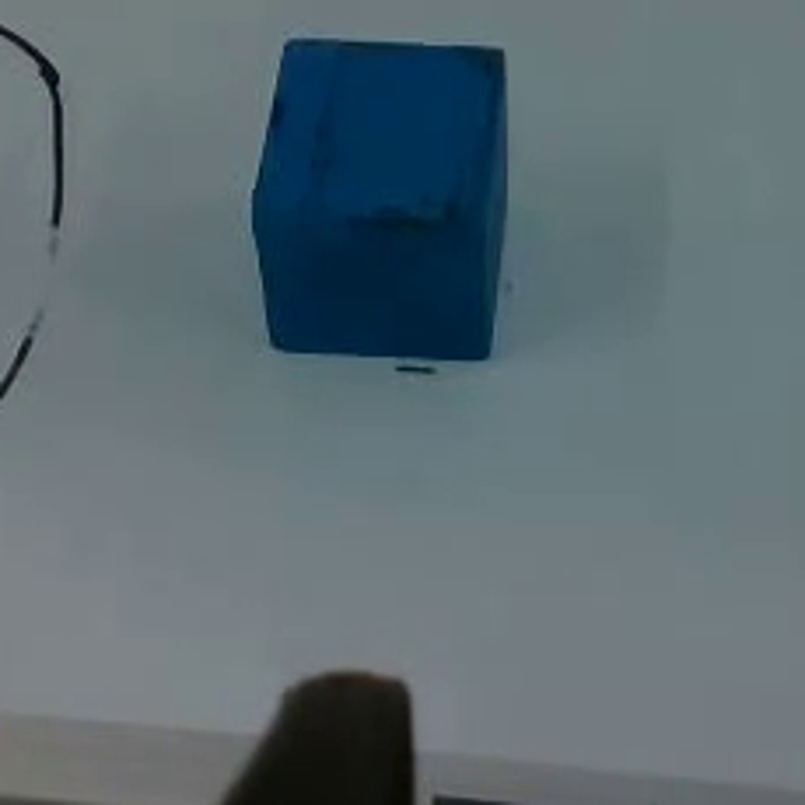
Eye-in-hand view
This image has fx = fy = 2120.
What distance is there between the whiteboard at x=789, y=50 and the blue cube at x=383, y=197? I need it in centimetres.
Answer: Just about 14.2 centimetres.
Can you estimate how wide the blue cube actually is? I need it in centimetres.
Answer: Something like 5.3 centimetres.
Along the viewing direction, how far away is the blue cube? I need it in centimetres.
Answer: Somewhere near 44.2 centimetres.
